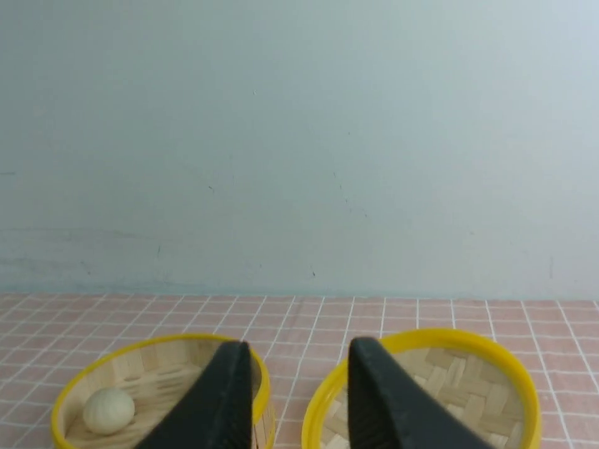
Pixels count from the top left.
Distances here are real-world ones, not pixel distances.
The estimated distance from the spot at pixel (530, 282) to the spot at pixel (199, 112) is 54.0 centimeters.
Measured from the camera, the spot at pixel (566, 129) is 75.1 centimeters away.
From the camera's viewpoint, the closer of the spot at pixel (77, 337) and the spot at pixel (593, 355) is the spot at pixel (593, 355).
